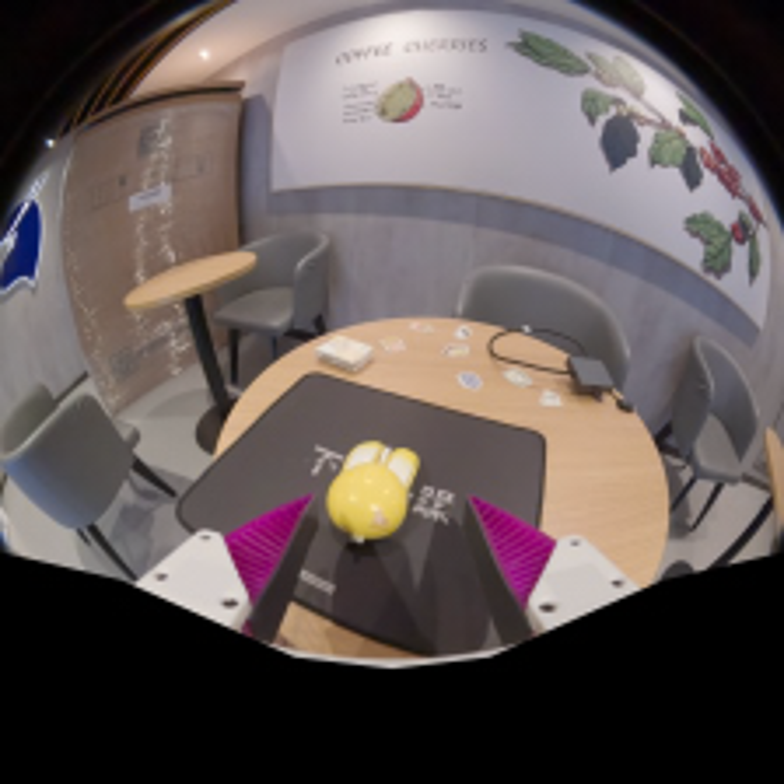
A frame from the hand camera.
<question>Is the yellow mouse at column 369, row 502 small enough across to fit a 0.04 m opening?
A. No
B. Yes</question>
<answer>A</answer>
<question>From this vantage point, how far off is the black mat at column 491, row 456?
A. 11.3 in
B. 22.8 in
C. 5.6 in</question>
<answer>A</answer>
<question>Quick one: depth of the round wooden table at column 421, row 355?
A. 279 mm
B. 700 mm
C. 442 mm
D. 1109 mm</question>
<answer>C</answer>
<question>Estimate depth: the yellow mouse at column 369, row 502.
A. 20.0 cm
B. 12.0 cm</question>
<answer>A</answer>
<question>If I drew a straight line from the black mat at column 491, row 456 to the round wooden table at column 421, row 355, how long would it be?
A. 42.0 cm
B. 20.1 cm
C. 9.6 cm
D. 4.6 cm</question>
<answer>B</answer>
